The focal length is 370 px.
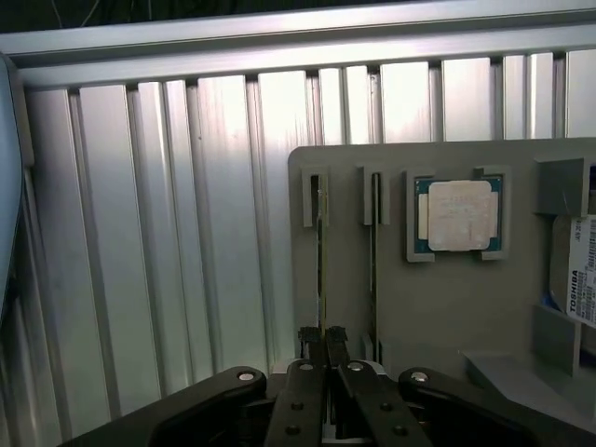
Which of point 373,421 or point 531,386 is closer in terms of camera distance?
point 373,421

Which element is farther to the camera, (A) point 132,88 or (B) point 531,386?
(A) point 132,88

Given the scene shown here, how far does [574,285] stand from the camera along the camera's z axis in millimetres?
215

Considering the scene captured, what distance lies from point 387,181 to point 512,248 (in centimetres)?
10.0

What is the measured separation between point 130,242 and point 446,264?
21.6 cm

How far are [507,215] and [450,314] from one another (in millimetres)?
74

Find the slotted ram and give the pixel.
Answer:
[320, 260]

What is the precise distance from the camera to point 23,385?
0.882 feet

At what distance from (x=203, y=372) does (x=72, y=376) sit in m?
0.098

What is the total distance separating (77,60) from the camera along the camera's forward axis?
0.798 feet

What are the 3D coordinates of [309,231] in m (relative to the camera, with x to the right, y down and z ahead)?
(0.008, 0.002, 0.243)

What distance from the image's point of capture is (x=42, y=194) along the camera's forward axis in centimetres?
25.2

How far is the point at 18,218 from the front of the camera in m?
0.225

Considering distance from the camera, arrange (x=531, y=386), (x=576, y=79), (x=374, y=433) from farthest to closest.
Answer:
(x=576, y=79) > (x=531, y=386) > (x=374, y=433)

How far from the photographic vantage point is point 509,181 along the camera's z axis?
22.5 cm

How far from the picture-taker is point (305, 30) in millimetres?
236

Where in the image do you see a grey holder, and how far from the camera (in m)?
(448, 308), 0.246 m

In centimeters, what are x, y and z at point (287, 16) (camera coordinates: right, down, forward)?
(-0.6, -13.7, 23.5)

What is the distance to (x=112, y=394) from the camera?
26.7 cm
